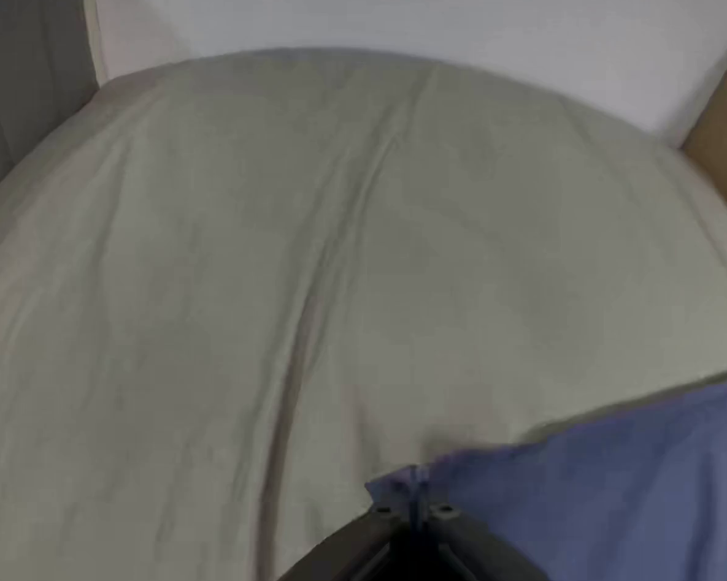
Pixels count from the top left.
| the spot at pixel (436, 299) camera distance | 20.9 centimetres |
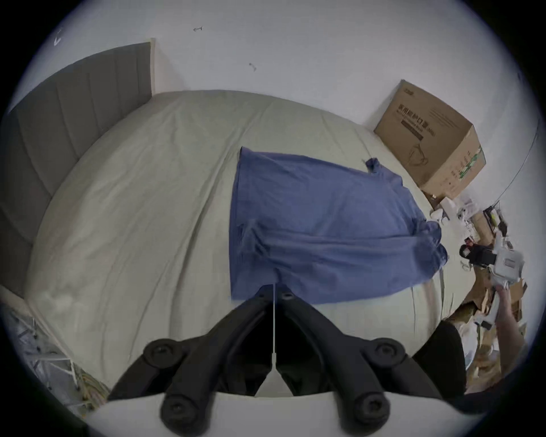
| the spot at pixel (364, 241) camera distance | 30.8 centimetres |
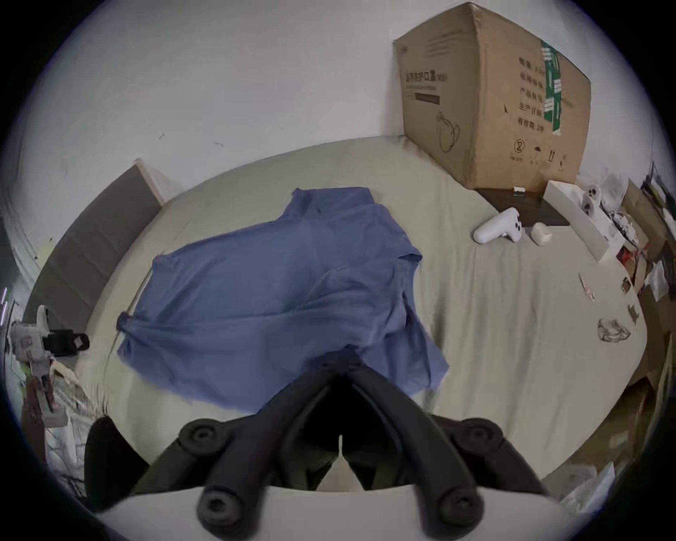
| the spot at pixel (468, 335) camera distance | 21.4 centimetres |
